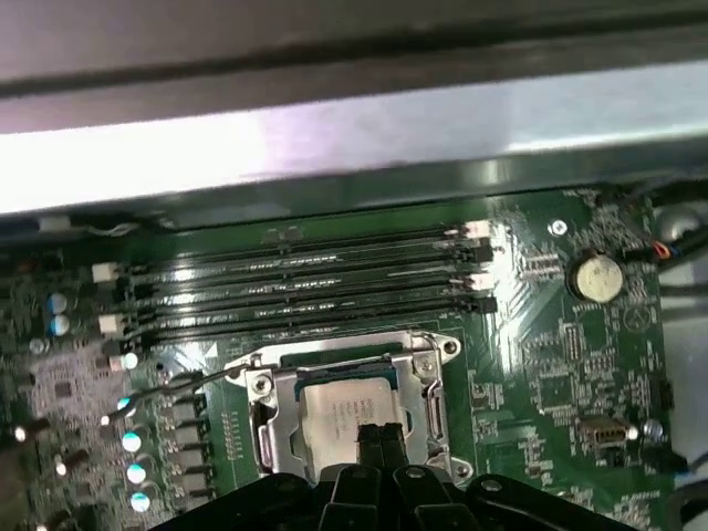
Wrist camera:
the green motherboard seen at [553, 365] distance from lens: 19.5 cm
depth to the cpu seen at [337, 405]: 18.4 cm
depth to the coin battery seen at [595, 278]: 18.7 cm
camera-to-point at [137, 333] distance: 18.0 cm
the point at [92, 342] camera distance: 19.0 cm
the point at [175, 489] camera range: 19.3 cm
